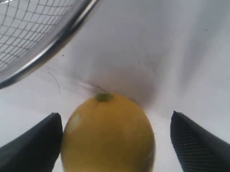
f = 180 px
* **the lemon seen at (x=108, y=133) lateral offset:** left by 5 millimetres
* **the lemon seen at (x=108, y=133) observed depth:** 93 millimetres
